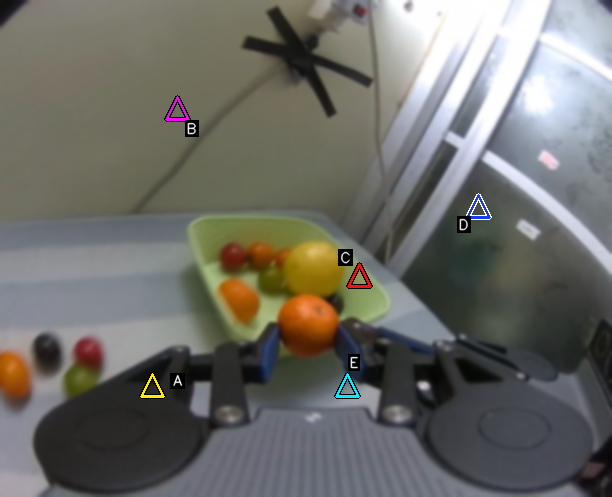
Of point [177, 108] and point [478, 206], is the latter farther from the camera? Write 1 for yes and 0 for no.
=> 1
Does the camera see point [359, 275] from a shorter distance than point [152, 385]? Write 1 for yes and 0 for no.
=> 0
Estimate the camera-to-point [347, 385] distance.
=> 24.8 cm
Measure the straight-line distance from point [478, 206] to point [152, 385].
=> 50.2 cm
